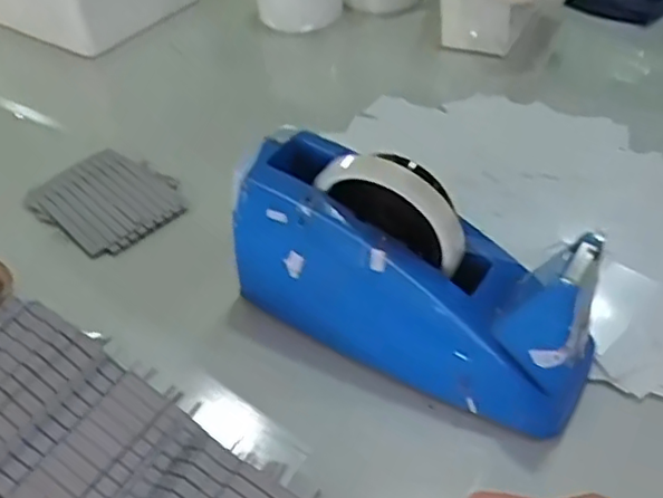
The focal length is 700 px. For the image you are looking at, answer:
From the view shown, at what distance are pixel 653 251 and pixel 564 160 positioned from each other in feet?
0.34

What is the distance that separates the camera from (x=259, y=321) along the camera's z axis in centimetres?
44.3

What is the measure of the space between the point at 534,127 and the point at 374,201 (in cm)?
25.4

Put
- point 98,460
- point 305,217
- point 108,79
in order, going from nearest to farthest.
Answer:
point 98,460 → point 305,217 → point 108,79

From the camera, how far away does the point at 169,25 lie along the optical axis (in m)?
0.71

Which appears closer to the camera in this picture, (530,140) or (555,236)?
(555,236)

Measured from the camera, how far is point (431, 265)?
0.37m

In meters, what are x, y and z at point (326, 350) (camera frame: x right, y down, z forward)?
(-0.003, 0.062, 0.425)

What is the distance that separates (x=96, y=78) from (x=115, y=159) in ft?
0.63

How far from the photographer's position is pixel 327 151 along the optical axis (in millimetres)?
407

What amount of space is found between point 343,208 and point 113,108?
443 millimetres

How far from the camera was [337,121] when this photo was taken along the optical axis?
0.74m

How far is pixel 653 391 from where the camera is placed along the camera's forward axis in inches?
15.45

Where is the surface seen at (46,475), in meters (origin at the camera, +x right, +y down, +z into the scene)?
(-0.132, 0.105, 0.323)

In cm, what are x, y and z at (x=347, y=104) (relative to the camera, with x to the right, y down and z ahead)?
(1.7, -15.0, 72.5)

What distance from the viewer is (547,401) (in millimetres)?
364

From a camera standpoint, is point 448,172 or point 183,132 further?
point 183,132

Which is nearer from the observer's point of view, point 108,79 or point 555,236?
point 555,236

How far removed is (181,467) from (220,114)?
0.47 metres

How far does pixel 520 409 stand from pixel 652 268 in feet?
0.52

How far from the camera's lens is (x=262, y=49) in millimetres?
725

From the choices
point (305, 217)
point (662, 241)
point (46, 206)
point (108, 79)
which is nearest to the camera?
point (305, 217)

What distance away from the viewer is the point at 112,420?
1.131 feet
